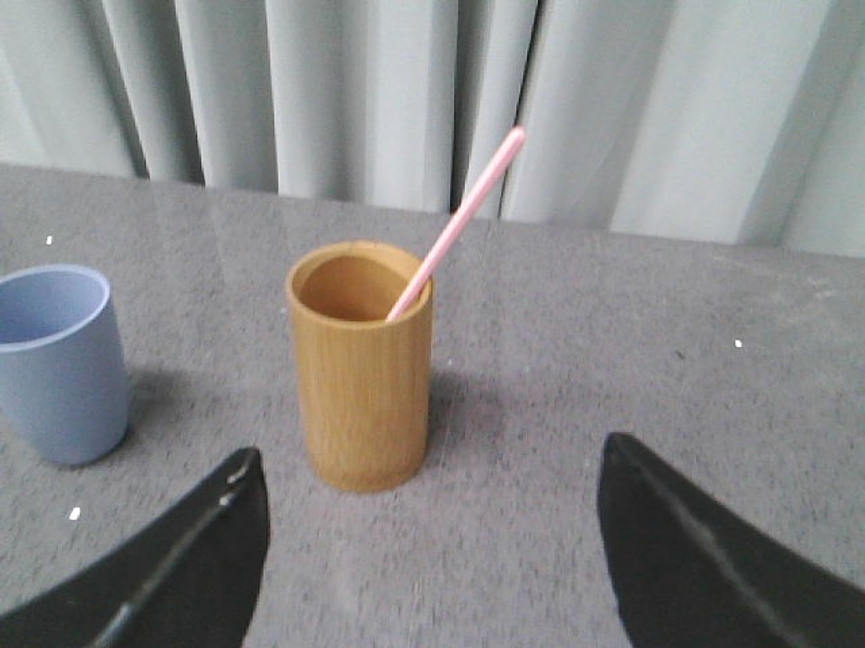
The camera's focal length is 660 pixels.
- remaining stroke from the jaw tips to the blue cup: 23.0 cm
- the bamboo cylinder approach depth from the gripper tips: 20.9 cm
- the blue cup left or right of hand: left
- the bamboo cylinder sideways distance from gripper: left 3.8 cm
